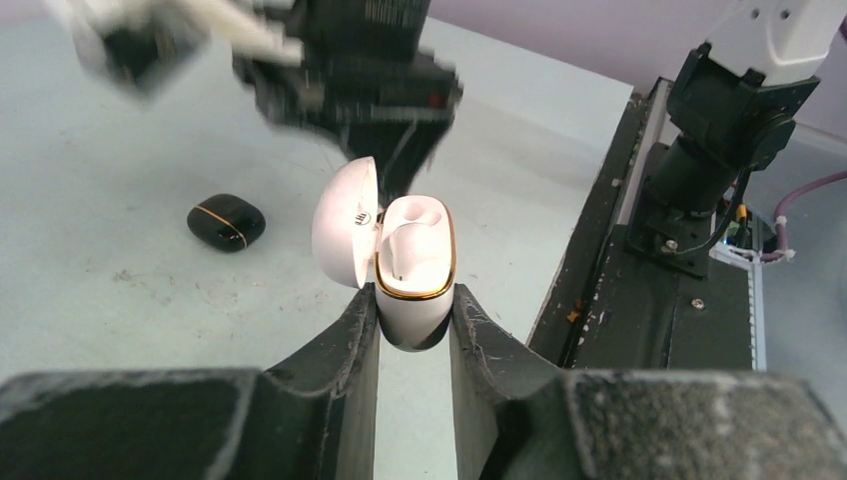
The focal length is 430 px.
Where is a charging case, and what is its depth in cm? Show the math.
Pixel: (401, 239)
Edge pixels: (329, 182), (449, 307)
Span in the image = √((449 - 329)² + (307 - 182)²) = 173 px
True span ≈ 4.7 cm
Distance from the camera = focal length · true span / span in the image = 430 · 4.7 / 173 = 11.7 cm
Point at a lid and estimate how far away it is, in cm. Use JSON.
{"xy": [348, 205], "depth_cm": 11.2}
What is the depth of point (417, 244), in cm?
11.4
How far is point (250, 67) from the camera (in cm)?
18.5
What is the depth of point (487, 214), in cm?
39.2
